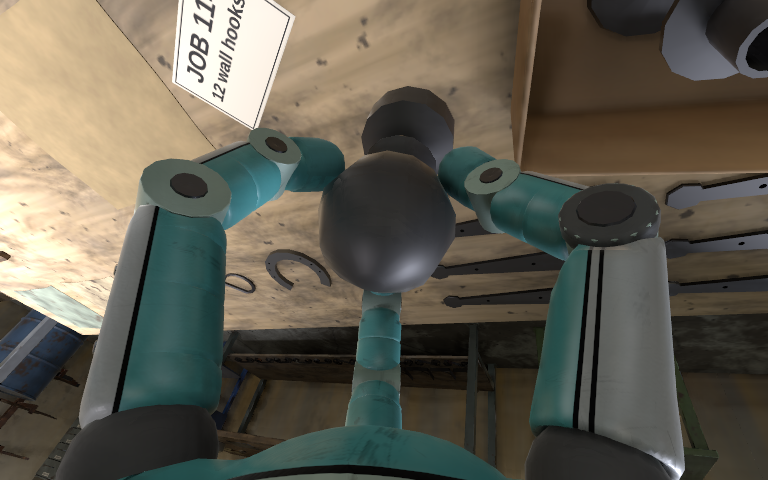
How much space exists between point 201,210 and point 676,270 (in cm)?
56.5

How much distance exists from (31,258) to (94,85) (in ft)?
2.318

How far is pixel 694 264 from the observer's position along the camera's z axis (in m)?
0.433

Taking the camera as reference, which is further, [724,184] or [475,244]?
[475,244]

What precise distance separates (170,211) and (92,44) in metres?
0.470

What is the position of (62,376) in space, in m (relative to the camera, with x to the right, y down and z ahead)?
(-3.734, 1.585, 3.969)

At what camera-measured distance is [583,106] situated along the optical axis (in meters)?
0.319

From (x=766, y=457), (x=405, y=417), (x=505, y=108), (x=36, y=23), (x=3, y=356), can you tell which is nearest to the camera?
(x=505, y=108)

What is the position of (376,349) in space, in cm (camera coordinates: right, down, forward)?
(-0.3, 4.2, 13.2)

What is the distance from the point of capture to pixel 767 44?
0.509 feet

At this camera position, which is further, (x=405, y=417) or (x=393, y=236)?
(x=405, y=417)

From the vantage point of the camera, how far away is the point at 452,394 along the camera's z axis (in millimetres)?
2708

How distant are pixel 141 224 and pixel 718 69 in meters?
0.263

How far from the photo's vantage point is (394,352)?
13.4cm

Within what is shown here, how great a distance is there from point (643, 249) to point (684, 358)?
2.806 meters

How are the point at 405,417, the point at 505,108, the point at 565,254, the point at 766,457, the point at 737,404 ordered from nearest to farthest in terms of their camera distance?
1. the point at 565,254
2. the point at 505,108
3. the point at 766,457
4. the point at 737,404
5. the point at 405,417

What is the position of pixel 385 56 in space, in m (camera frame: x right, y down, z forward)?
(0.001, -0.175, 0.327)

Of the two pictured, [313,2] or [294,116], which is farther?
[294,116]

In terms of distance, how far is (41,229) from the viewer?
72.3 centimetres

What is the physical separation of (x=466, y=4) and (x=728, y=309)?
54.4cm

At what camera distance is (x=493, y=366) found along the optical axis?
104.21 inches

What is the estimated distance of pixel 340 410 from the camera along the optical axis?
3006 mm

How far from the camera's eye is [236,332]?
3283 millimetres
